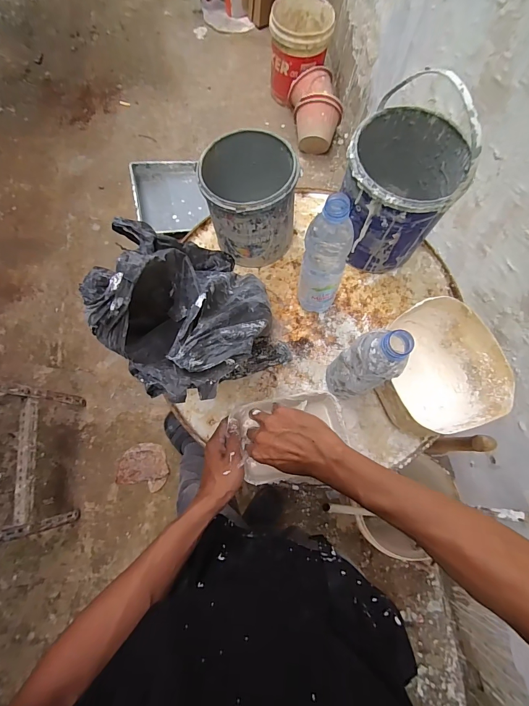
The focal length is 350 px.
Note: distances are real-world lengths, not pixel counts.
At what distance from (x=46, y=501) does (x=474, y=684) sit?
169.2 centimetres

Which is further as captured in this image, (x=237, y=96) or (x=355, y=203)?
(x=237, y=96)

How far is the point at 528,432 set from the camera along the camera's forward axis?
0.870 metres

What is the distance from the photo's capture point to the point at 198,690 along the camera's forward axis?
0.810 ft

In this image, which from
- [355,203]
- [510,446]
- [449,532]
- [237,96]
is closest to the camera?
[449,532]

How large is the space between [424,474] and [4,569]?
1540 mm

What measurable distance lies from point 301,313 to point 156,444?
3.570 ft

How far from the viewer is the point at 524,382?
87.2 centimetres

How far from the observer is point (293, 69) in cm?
190.5

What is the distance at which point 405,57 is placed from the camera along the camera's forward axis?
133.7cm

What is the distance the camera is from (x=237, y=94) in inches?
85.00

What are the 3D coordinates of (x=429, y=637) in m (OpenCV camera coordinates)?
(0.624, 1.076, 1.319)

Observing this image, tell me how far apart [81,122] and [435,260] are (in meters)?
2.264

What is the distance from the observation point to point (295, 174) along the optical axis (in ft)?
1.715

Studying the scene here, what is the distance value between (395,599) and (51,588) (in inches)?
51.08

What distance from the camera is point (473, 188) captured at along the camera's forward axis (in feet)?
3.280

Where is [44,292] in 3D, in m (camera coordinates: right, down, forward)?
(-1.063, -0.294, 1.681)

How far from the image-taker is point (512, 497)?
37.17 inches

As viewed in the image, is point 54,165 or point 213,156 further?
point 54,165

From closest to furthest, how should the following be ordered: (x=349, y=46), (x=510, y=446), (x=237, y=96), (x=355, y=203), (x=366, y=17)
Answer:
1. (x=355, y=203)
2. (x=510, y=446)
3. (x=366, y=17)
4. (x=349, y=46)
5. (x=237, y=96)

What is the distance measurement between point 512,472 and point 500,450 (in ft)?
0.200

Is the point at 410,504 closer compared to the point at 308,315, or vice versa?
the point at 410,504

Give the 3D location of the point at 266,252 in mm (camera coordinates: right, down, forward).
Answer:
(4, -182, 631)
